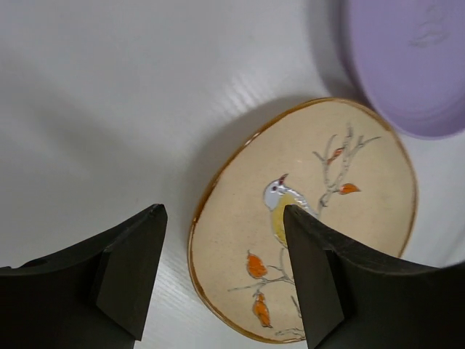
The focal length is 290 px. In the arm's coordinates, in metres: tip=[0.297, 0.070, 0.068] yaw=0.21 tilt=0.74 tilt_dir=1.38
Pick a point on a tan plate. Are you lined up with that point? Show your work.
Tan plate: at (328, 158)
Going straight down, the gripper lands at: (206, 191)
Gap right in the picture ≈ 0.103 m
Gap up in the picture ≈ 0.014 m
Picture right, in the arm's axes = (cos(yaw), sin(yaw)) = (cos(0.21), sin(0.21)) = (0.978, 0.208)
Picture up, in the arm's axes = (-sin(yaw), cos(yaw)) = (-0.208, 0.978)
Move = gap right · picture right + gap up · picture up = 0.103 · (0.978, 0.208) + 0.014 · (-0.208, 0.978) = (0.098, 0.035) m
Goal = tip + move = (0.297, 0.070) + (0.098, 0.035) = (0.395, 0.105) m
Length of the move = √(0.098² + 0.035²) = 0.104 m
Lined up (within 0.02 m)? 0.104 ≥ 0.02, so no
